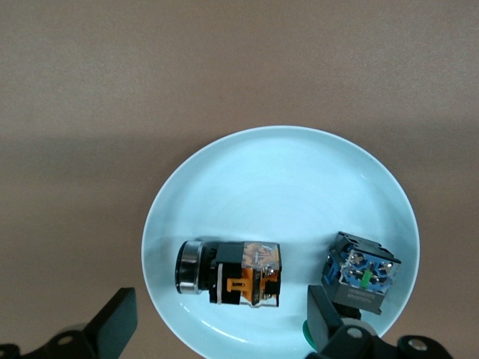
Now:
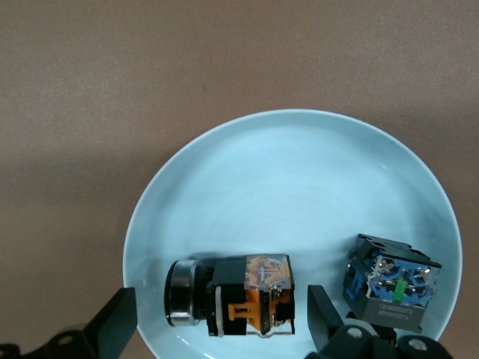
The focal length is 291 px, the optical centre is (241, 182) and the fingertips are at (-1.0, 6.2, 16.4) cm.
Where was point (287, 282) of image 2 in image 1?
[276, 264]
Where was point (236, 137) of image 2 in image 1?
[244, 143]
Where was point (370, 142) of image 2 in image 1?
[353, 157]
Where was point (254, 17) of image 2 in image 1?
[267, 45]
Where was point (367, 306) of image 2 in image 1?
[339, 289]
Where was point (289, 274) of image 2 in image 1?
[278, 258]
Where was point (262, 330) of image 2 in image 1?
[252, 302]
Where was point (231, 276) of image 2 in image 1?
[231, 257]
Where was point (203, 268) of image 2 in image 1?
[208, 249]
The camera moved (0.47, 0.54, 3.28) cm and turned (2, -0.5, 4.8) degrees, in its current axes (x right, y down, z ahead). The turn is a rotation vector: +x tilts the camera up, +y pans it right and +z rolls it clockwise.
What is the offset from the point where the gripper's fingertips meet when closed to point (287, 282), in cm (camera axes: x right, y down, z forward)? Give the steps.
In image 1: (276, 264)
Lens distortion: small
Without the rotation = (276, 264) rotated by (-2, 0.5, -4.8) degrees = (286, 272)
Parallax in y = 272 - 282 = -10 px
Pixels from centre = 272 - 182 = 90 px
Depth = (focal length * move down - pixels from centre * move ahead) / parallax = (291 * 0.54 - 90 * 3.28) / (-10) = (157.14 - 295.2) / (-10) = -138.06 / (-10) = 13.8 cm
Right of the camera = (x - centre x) * depth / focal length = (287 - 241) * 13.8 / 291 = 2.2 cm
Down from the camera = (y - centre y) * depth / focal length = (282 - 182) * 13.8 / 291 = 4.7 cm
From the fingertips = (right, down, depth) - fingertips = (2.2, 4.7, 13.8) - (-1.0, 6.2, 16.4) = (3.2, -1.5, -2.6) cm
Between the fingers? maybe
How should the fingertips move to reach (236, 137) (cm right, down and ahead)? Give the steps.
In image 1: (244, 143)
Lens distortion: small
Without the rotation = (244, 143) rotated by (-2, 0.5, -4.8) degrees = (244, 153)
Parallax in y = 153 - 137 = 16 px
Pixels from centre = 153 - 182 = -29 px
Depth = (focal length * move down - pixels from centre * move ahead) / parallax = (291 * 0.54 - (-29) * 3.28) / 16 = (157.14 - (-95.12)) / 16 = 252.26 / 16 = 15.8 cm
Right of the camera = (x - centre x) * depth / focal length = (236 - 241) * 15.8 / 291 = -0.3 cm
Down from the camera = (y - centre y) * depth / focal length = (137 - 182) * 15.8 / 291 = -2.4 cm
From the fingertips = (right, down, depth) - fingertips = (-0.3, -2.4, 15.8) - (-1.0, 6.2, 16.4) = (0.7, -8.6, -0.6) cm
Between the fingers? no
